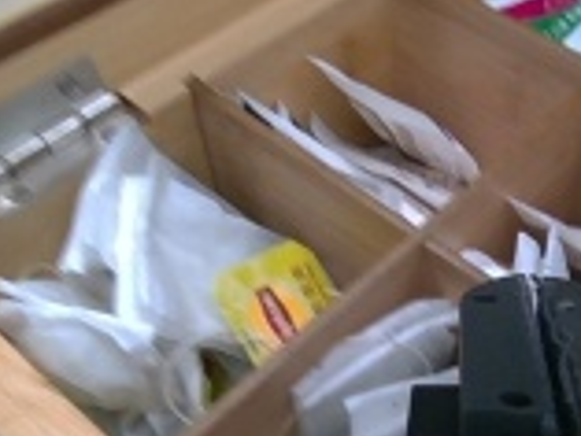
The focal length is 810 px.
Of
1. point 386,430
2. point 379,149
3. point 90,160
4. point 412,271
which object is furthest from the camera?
point 379,149

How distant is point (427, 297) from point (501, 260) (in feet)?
0.087

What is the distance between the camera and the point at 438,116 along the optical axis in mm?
238

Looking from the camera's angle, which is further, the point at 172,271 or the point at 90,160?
the point at 90,160

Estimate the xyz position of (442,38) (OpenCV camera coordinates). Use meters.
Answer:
(0.042, -0.049, 0.224)

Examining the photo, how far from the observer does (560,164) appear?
186mm

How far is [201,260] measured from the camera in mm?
172

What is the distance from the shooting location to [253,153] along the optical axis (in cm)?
19.3

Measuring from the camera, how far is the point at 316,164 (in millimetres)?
179

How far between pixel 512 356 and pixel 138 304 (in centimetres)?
8.5

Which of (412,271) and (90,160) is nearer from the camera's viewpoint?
(412,271)

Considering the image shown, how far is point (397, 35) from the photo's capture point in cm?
23.5

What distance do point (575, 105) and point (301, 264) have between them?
74 millimetres

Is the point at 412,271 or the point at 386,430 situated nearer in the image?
the point at 386,430

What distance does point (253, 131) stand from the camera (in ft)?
0.621

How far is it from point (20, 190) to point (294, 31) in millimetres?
76

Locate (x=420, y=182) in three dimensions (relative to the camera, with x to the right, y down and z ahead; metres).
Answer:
(0.036, -0.010, 0.220)

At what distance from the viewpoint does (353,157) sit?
0.233m

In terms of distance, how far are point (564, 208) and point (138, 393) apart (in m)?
0.106

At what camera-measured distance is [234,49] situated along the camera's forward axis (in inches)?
8.14

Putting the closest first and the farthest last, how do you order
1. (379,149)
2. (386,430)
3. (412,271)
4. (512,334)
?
(512,334), (386,430), (412,271), (379,149)

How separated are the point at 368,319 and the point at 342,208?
0.097 feet

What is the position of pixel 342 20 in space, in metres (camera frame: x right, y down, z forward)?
(0.015, -0.052, 0.222)
